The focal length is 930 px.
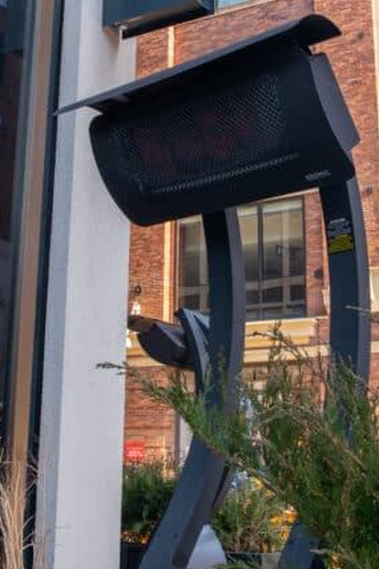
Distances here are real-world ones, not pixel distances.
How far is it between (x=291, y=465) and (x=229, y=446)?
5.7 inches

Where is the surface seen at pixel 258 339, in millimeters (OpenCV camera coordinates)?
(1158, 897, 15739)

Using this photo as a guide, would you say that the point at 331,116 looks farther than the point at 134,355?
No

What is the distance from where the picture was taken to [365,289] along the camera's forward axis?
2.56 metres

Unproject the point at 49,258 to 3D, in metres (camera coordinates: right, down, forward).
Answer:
(-0.70, -0.14, 4.71)

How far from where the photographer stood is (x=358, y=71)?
1719 cm

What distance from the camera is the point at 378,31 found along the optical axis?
17.2m

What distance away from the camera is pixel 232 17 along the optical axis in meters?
19.1

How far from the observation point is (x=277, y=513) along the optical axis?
6114 millimetres

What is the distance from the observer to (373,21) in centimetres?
1716

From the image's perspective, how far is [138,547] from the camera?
22.2 ft

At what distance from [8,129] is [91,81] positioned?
0.52 m

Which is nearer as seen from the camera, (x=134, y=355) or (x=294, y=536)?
(x=294, y=536)

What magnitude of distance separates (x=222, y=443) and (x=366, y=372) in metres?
0.55

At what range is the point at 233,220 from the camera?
3026mm

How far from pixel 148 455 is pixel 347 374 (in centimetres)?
1557

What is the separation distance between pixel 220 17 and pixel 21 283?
15.8m

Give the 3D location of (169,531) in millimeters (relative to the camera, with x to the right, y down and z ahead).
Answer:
(-53, 672, 2675)

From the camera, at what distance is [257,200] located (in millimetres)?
2707

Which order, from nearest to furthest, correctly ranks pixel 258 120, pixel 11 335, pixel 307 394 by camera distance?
pixel 307 394
pixel 258 120
pixel 11 335

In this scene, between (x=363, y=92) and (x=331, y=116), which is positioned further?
(x=363, y=92)

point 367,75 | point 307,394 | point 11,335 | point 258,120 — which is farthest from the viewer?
point 367,75

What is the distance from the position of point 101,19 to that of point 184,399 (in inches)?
138
